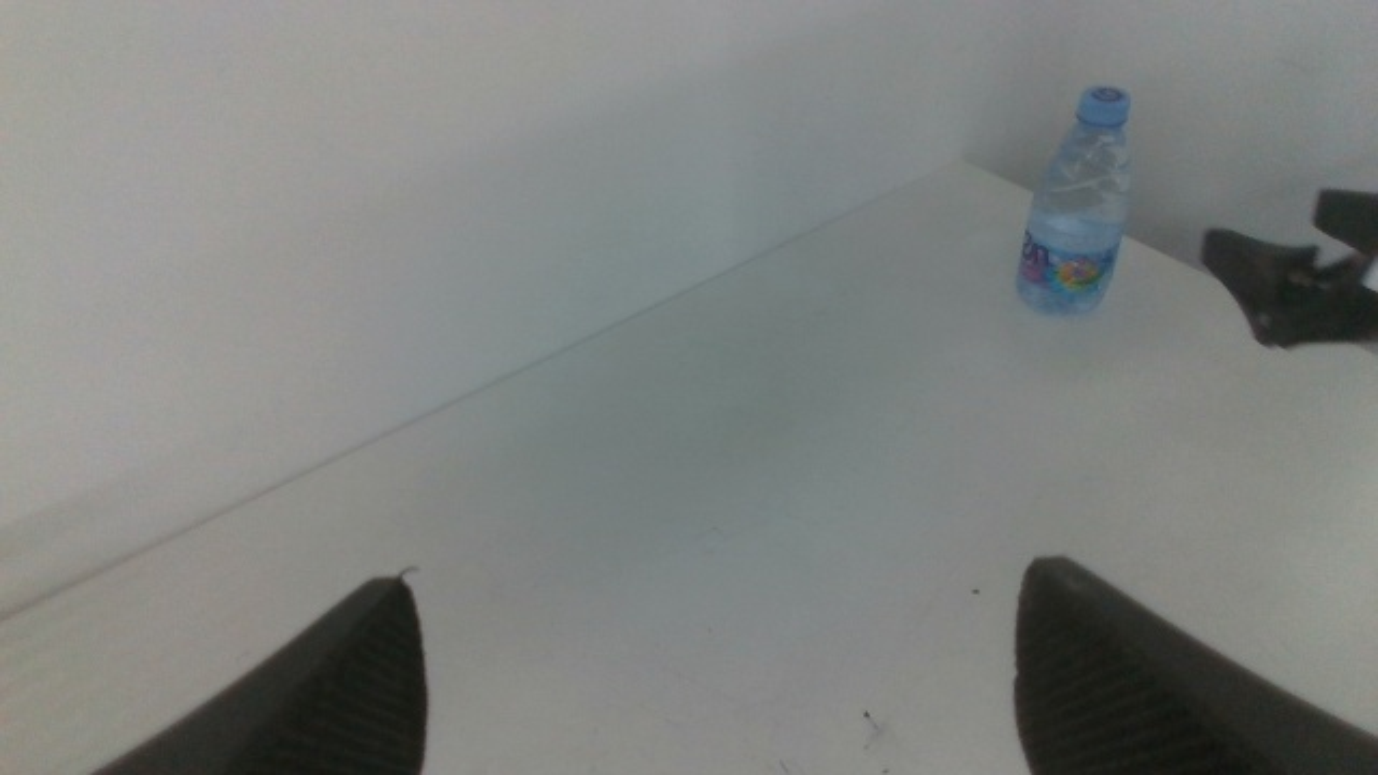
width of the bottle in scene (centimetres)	6.3
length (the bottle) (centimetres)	16.0
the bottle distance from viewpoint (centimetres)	67.1
